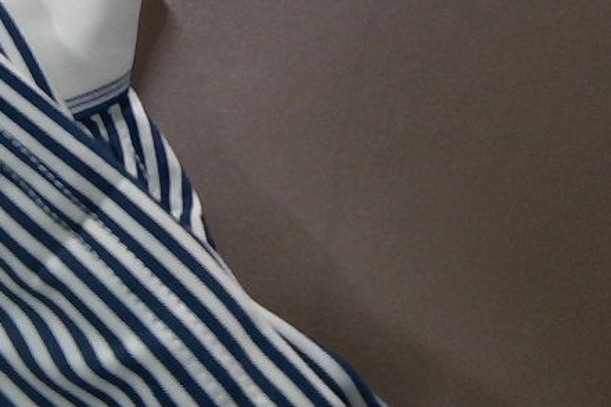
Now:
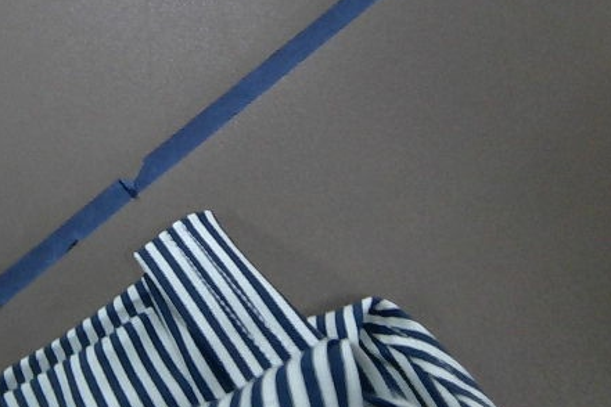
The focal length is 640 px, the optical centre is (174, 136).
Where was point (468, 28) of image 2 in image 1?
out of view
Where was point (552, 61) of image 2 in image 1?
out of view
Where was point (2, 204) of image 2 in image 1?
out of view
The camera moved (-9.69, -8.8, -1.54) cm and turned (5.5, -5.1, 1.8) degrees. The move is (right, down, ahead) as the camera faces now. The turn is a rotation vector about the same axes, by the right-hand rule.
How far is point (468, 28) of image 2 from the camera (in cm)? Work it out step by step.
Same point in image 1: out of view, so can't triangulate
Estimated depth ~ 24.2 cm
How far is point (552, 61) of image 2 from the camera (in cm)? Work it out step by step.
Same point in image 1: out of view, so can't triangulate
Estimated depth ~ 23.3 cm
